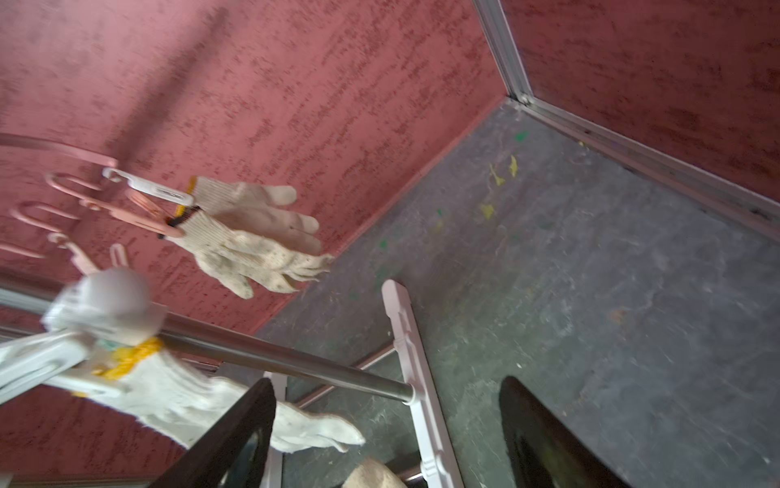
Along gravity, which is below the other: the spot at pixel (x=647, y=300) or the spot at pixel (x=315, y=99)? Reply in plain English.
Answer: It's the spot at pixel (x=647, y=300).
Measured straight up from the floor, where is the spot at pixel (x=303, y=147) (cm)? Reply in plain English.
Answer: It's 24.2 centimetres up.
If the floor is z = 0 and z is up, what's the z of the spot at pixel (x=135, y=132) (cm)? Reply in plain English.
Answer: It's 46.5 centimetres up.
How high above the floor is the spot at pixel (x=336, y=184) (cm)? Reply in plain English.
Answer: Its height is 13.2 centimetres.
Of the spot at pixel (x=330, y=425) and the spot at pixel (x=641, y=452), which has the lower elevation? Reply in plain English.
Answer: The spot at pixel (x=641, y=452) is lower.
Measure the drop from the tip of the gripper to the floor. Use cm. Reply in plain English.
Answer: The drop is 33.4 centimetres.
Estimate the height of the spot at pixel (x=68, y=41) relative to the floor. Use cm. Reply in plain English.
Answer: It's 57.4 centimetres up.
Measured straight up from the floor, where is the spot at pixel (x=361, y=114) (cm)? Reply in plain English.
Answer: Its height is 20.0 centimetres.
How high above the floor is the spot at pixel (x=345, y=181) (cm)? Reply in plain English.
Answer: It's 12.1 centimetres up.
